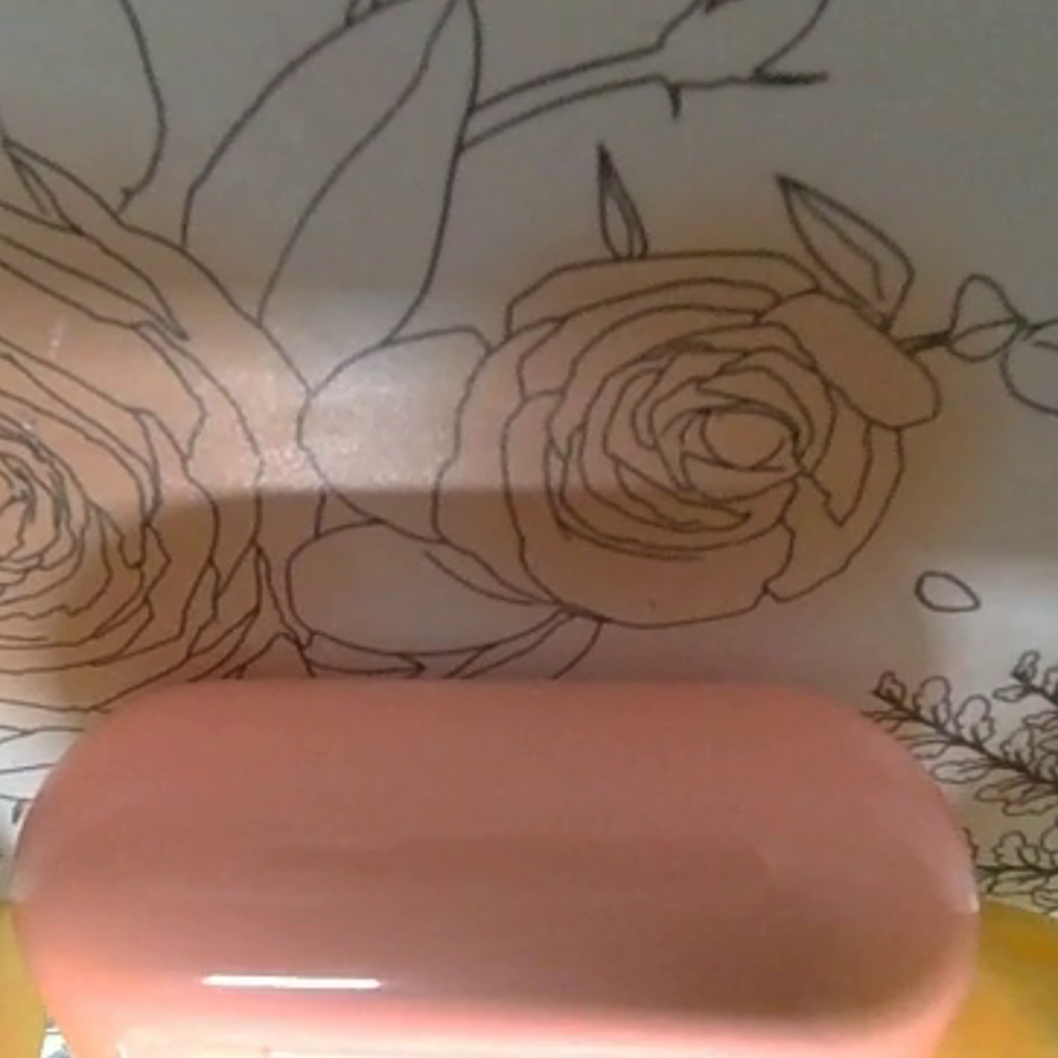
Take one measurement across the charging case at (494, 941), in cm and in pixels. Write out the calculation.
Real size ≈ 5.5 cm
Endpoints: (21, 937), (974, 947)
Size in pixels = sqrt((974 - 21)^2 + (947 - 937)^2) = 953 px
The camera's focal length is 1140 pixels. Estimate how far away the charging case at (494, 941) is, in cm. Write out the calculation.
Depth = focal length * real size / size in pixels = 1140 * 5.5 / 953 = 6.6 cm
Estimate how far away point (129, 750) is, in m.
0.07
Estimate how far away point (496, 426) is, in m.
0.06
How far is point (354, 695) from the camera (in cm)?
6.9
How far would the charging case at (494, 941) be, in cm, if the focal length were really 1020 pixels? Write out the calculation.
Depth = focal length * real size / size in pixels = 1020 * 5.5 / 953 = 5.9 cm
